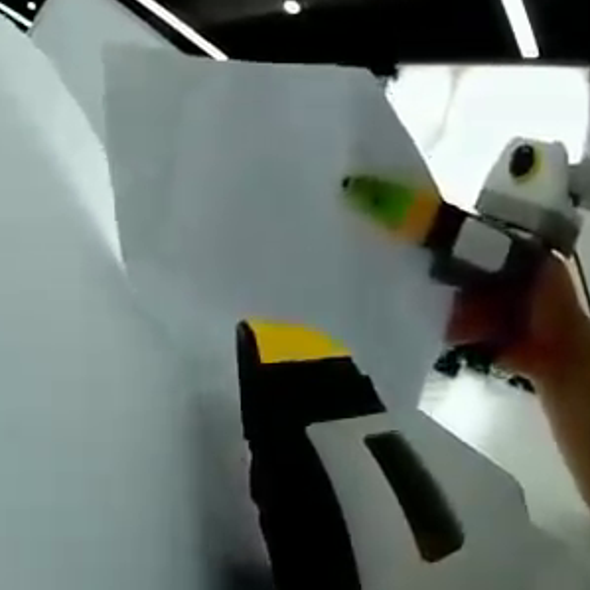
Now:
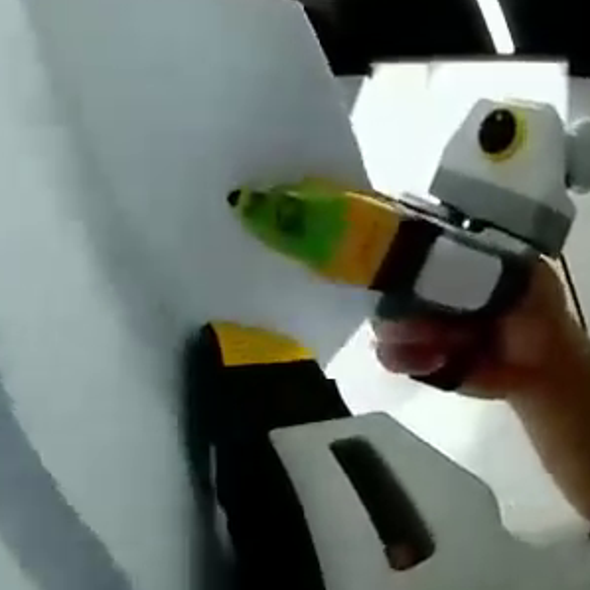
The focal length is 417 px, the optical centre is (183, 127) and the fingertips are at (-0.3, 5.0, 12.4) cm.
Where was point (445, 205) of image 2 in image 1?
[486, 215]
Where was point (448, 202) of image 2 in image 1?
[489, 213]
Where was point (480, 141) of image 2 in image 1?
[510, 168]
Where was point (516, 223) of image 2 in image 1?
[533, 225]
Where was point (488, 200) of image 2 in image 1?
[514, 209]
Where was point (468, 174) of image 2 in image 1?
[502, 192]
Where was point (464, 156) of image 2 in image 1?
[500, 179]
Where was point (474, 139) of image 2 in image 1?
[506, 167]
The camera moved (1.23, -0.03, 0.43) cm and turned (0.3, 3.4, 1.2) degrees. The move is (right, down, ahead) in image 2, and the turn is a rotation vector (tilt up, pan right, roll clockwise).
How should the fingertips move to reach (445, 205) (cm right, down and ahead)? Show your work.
In image 1: (486, 215)
Lens distortion: too large to triangulate
Estimated depth ~ 17.6 cm
Right of the camera ~ 13.1 cm
Down from the camera ~ 3.9 cm
From the fingertips = (right, down, depth) - fingertips = (13.1, 3.9, 17.6) - (-0.3, 5.0, 12.4) = (13.4, -1.1, 5.2) cm
Would the fingertips close on that exact spot? no
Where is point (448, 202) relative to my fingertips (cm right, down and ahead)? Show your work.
In image 1: (489, 213)
Lens distortion: too large to triangulate
Estimated depth ~ 17.4 cm
Right of the camera ~ 13.1 cm
Down from the camera ~ 3.7 cm
From the fingertips = (right, down, depth) - fingertips = (13.1, 3.7, 17.4) - (-0.3, 5.0, 12.4) = (13.4, -1.3, 5.0) cm
Would the fingertips close on that exact spot? no
